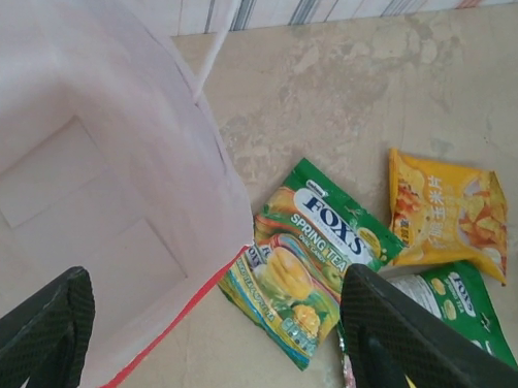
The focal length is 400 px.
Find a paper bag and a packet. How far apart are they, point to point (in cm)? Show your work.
Paper bag: pixel (52, 146), depth: about 42.0 cm
Packet: pixel (313, 230), depth: about 40.6 cm
Gap in the image plane: about 28.3 cm
Depth gap = 42.0 - 40.6 = 1.4 cm
Straight-line distance = sqrt(gap in the image plane^2 + depth gap^2) = sqrt(28.3^2 + 1.4^2) = 28.3 cm
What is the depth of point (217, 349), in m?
0.38
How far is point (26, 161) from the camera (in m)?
0.41
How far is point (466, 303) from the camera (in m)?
0.40
